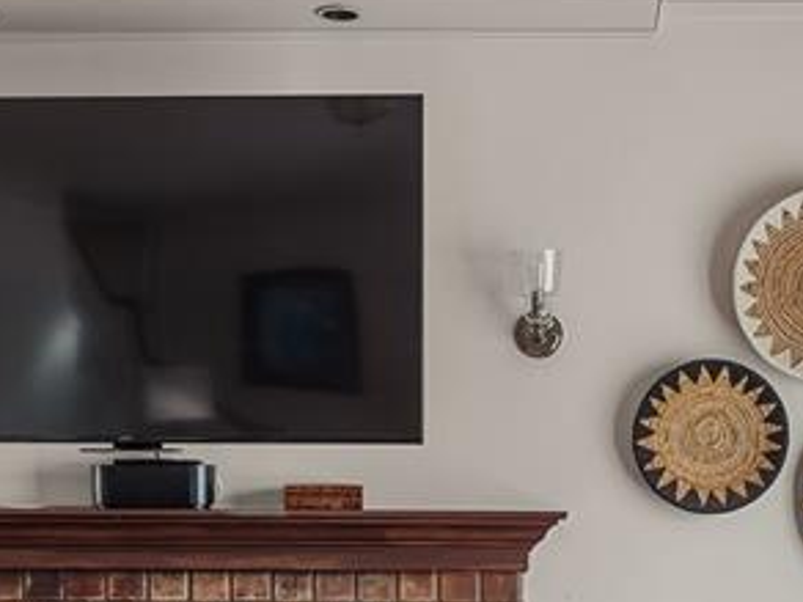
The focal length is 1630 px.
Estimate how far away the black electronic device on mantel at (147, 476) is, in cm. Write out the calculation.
Opposite edges: (92, 476), (216, 476)
Physical size ~ 30.0 cm
Size in pixels = 216 - 92 = 124 px
Distance from the camera = focal length * physical size / size in pixels = 1630 * 30.0 / 124 = 394.4 cm
